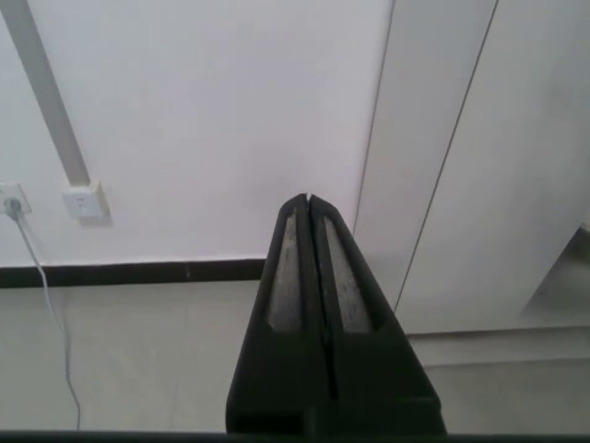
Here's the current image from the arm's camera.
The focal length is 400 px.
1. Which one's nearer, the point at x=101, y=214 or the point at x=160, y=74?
point at x=160, y=74
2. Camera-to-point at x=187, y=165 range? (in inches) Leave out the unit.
28.0
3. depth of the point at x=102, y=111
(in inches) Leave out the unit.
24.9
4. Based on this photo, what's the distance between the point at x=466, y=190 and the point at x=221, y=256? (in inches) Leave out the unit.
20.8
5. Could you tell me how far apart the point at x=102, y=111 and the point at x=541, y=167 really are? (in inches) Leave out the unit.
25.0
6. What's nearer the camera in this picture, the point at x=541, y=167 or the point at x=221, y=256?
point at x=541, y=167
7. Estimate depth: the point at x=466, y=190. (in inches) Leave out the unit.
19.4
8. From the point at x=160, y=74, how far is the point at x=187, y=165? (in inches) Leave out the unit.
6.4
